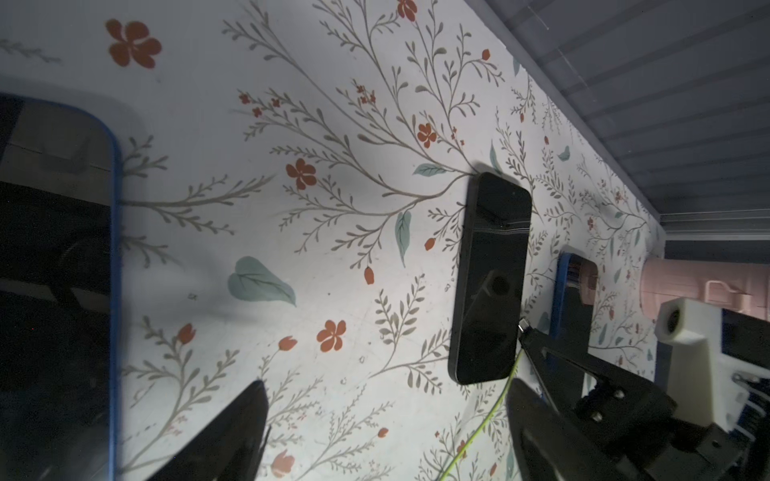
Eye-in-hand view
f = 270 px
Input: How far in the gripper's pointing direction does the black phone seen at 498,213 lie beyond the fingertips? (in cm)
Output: 13.7 cm
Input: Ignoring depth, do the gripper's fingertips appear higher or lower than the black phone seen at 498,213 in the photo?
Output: lower
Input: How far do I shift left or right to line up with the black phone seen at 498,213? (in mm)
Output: right 90 mm
